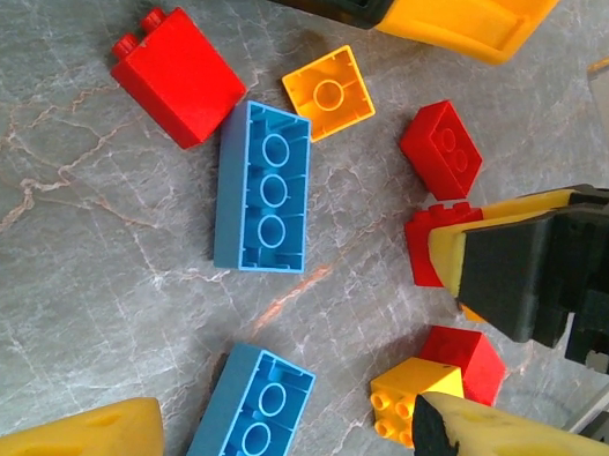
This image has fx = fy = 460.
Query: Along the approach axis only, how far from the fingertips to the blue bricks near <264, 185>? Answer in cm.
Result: 10.8
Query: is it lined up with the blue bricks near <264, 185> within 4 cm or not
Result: yes
